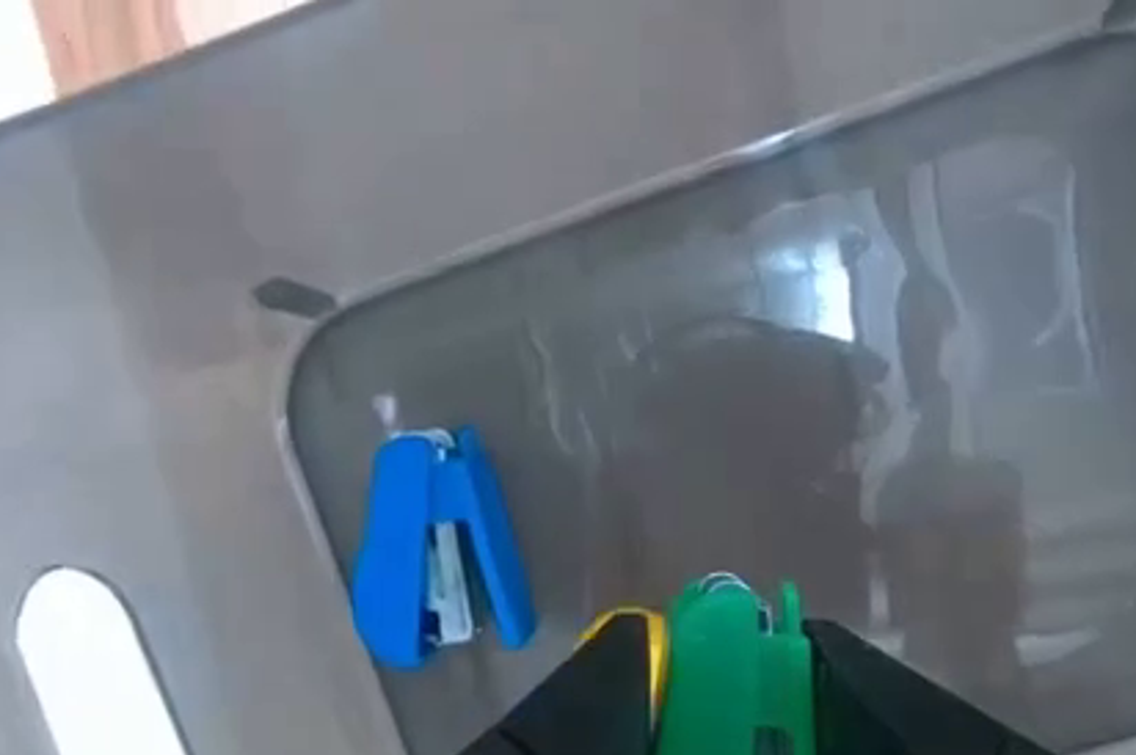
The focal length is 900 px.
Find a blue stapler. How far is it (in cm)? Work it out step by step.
Position in the image: (434, 508)
Endpoints: (407, 433), (450, 643)
Span in the image = sqrt((450 - 407)**2 + (643 - 433)**2) = 214 px
Physical span ~ 3.6 cm
Depth = focal length * physical span / span in the image = 900 * 3.6 / 214 = 15.1 cm
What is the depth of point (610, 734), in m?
0.074
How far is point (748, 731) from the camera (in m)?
0.094
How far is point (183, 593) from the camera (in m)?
0.175
